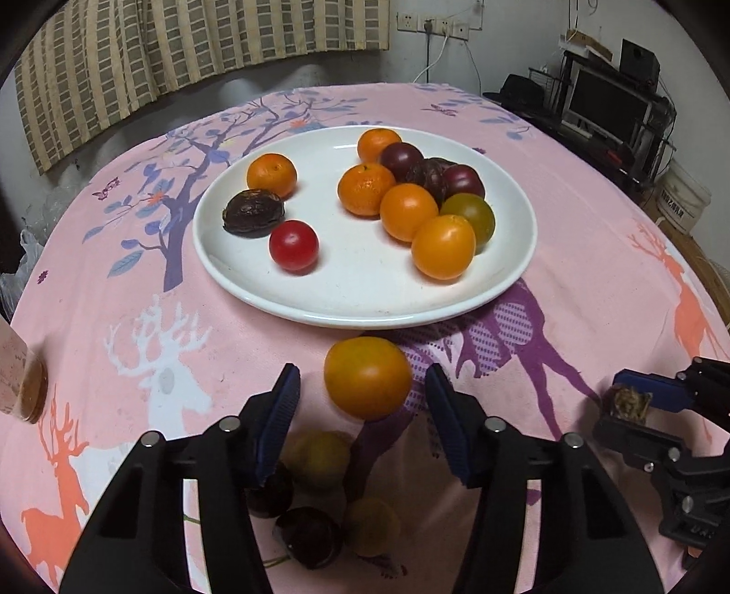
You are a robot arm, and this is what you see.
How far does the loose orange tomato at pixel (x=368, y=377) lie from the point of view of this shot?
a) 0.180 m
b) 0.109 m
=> b) 0.109 m
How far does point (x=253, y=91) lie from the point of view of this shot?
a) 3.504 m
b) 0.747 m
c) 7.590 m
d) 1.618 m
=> b) 0.747 m
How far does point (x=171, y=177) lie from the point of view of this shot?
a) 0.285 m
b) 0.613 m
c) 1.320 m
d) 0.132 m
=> a) 0.285 m
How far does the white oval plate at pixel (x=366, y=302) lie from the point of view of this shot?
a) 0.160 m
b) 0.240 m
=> a) 0.160 m
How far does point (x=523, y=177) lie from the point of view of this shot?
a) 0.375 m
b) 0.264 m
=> b) 0.264 m
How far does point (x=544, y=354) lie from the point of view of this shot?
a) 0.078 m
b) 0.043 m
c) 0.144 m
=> c) 0.144 m
